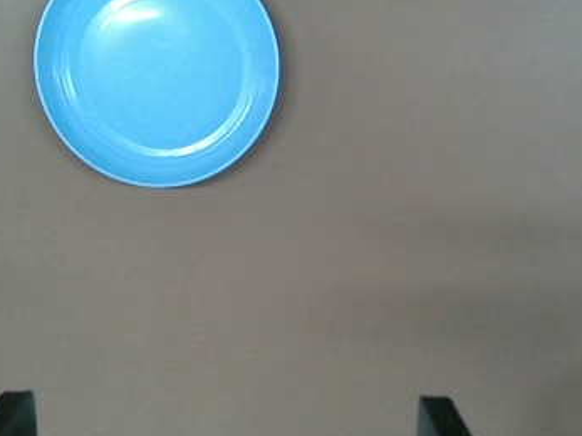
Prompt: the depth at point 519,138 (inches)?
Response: Estimated at 22 inches.

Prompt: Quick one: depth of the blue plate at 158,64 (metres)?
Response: I'd estimate 0.53 metres.

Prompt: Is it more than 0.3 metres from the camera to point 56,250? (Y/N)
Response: Y.

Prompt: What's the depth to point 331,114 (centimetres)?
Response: About 56 centimetres from the camera.

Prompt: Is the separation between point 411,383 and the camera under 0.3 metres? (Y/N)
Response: N.

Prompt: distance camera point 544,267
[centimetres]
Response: It's 60 centimetres away.

